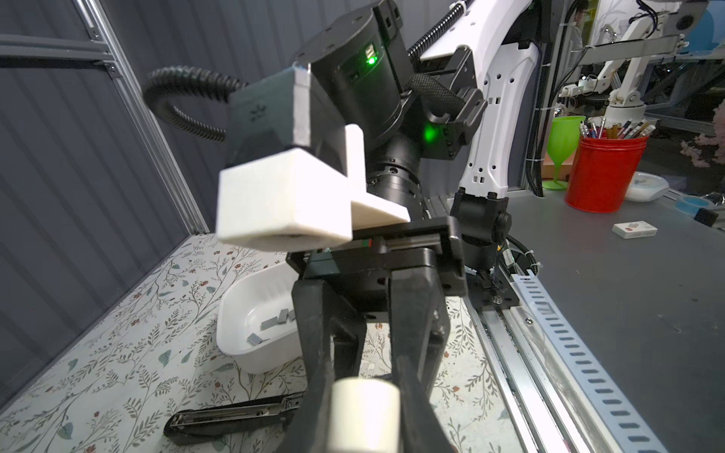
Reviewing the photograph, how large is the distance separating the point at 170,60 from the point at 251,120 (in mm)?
773

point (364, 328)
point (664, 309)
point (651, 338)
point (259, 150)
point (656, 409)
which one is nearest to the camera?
point (259, 150)

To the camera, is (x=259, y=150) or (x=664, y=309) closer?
(x=259, y=150)

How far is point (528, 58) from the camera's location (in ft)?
1.094

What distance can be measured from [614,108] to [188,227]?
5.241 feet

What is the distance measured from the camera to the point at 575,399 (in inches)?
11.53

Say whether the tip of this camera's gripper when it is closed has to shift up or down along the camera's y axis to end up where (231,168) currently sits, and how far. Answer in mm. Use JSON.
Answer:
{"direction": "up", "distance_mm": 66}

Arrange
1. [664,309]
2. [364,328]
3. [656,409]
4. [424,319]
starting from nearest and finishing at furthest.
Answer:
[424,319] → [364,328] → [656,409] → [664,309]

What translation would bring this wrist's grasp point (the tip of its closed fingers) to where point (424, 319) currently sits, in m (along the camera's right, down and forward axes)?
(0.028, -0.012, 0.019)

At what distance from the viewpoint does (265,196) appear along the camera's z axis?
67mm

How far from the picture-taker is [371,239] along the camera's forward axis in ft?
0.453

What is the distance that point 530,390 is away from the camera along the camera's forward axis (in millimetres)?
308

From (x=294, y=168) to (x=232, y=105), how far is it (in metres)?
0.038

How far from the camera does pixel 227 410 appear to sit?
31.0 cm

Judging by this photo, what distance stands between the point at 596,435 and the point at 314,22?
78.0cm

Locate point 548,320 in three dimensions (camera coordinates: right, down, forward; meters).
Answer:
(0.276, 0.131, 0.378)

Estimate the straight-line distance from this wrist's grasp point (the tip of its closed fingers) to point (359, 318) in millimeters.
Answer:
72

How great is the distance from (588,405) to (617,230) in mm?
388

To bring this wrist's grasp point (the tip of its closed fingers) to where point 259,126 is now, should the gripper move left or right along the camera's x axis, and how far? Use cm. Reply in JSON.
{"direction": "left", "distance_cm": 2.8}

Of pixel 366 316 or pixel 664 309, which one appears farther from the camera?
pixel 664 309

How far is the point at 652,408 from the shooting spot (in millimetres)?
276

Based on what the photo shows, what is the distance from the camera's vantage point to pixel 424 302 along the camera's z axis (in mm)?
116

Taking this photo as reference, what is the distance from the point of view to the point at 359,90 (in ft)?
0.469

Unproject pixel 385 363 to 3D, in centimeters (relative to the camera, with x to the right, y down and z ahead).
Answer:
(3.1, 18.0, 35.8)

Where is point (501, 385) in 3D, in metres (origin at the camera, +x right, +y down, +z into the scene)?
(0.172, 0.185, 0.316)

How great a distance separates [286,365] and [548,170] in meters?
0.802
